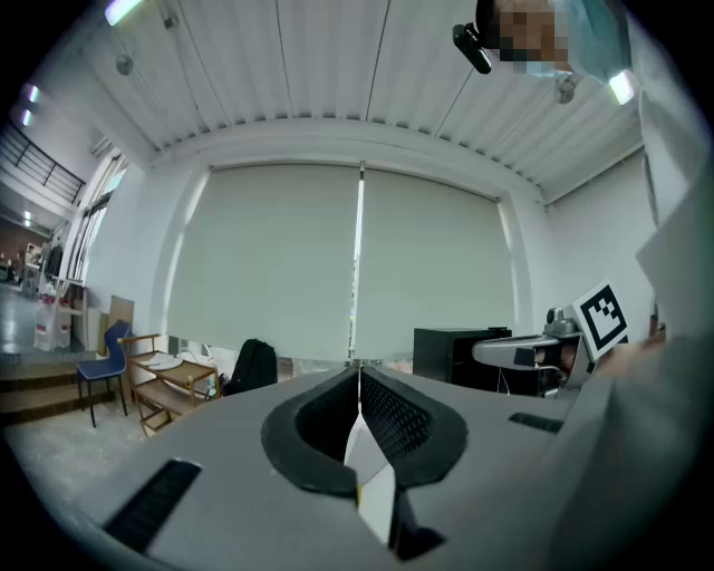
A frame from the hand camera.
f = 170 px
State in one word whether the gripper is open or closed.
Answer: Closed
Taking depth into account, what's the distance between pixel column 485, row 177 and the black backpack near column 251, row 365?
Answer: approx. 9.3 ft
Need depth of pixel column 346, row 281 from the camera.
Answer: approx. 4.2 ft
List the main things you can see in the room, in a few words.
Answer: Chair, wooden cart, backpack, window blinds, black cabinet, marker board, person.
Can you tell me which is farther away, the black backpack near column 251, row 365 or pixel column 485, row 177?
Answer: pixel column 485, row 177
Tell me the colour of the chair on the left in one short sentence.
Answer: The chair is blue.
